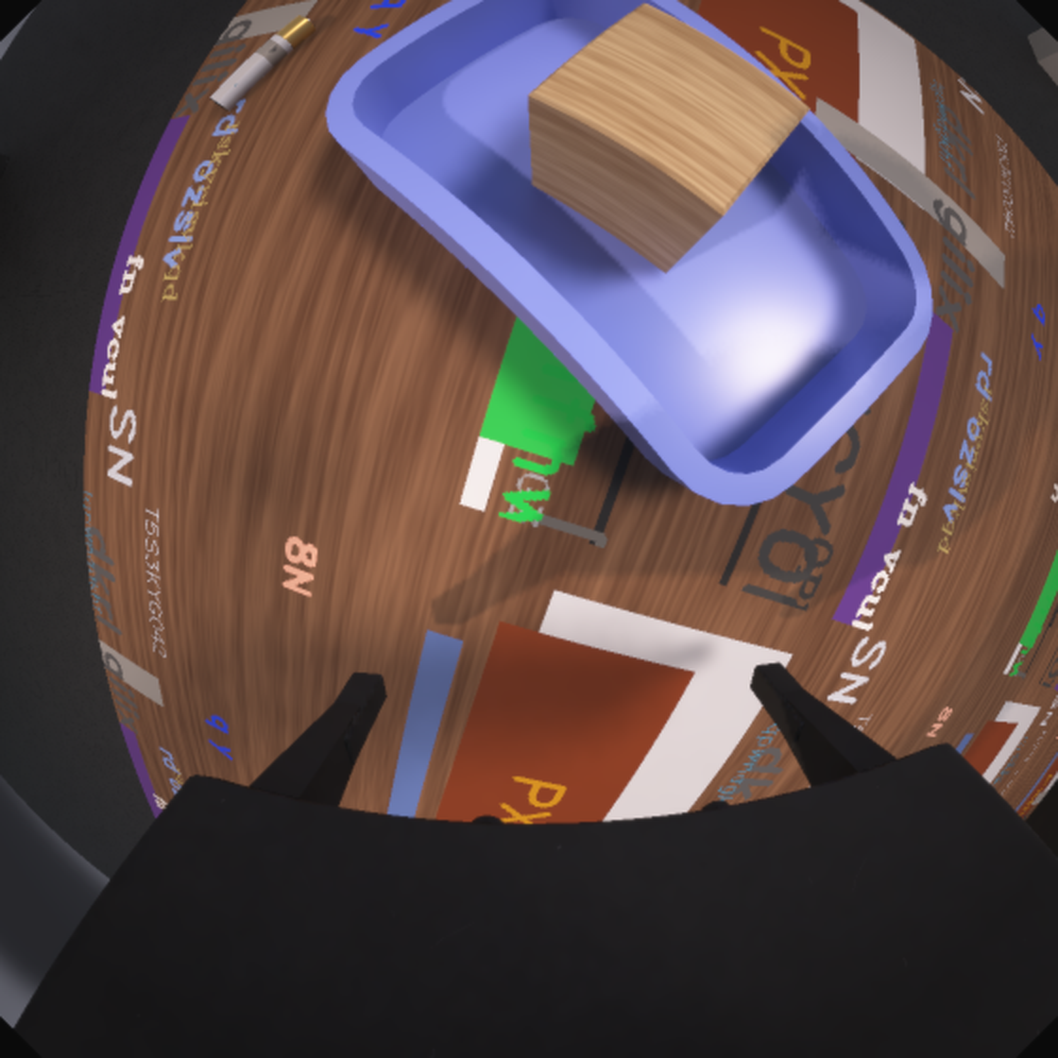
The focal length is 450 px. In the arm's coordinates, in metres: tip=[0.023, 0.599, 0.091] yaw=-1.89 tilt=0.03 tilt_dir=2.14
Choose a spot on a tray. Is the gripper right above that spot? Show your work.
Tray: pixel (696, 331)
Spot straight below the gripper: (569, 645)
Offset right in the picture ≈ 0.033 m
Offset up in the picture ≈ 0.092 m
Picture right, in the arm's axes = (cos(yaw), sin(yaw)) = (cos(-1.89), sin(-1.89)) = (-0.314, -0.949)
Picture up, in the arm's axes = (-sin(yaw), cos(yaw)) = (0.949, -0.314)
Move = offset right * picture right + offset up * picture up = 0.033 * (-0.314, -0.949) + 0.092 * (0.949, -0.314) = (0.077, -0.060) m
Target = tip + move = (0.023, 0.599) + (0.077, -0.060) = (0.100, 0.539) m
Length of the move = sqrt(0.077^2 + (-0.060)^2) = 0.098 m
Lined up (within 0.02 m)? 0.098 >= 0.02, so no
